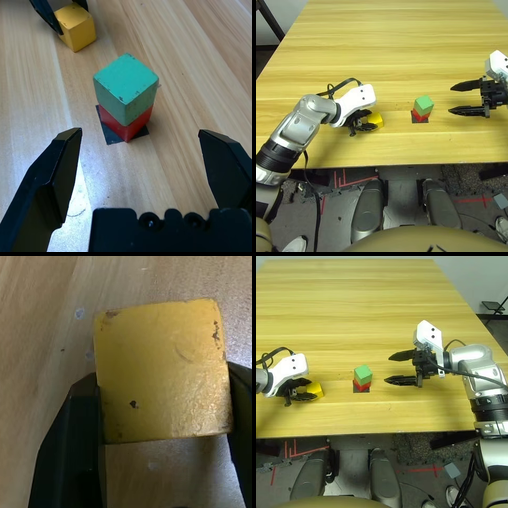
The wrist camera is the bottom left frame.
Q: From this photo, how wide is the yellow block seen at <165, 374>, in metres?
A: 0.038 m
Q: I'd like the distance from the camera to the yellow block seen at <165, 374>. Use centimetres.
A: 10.9 cm
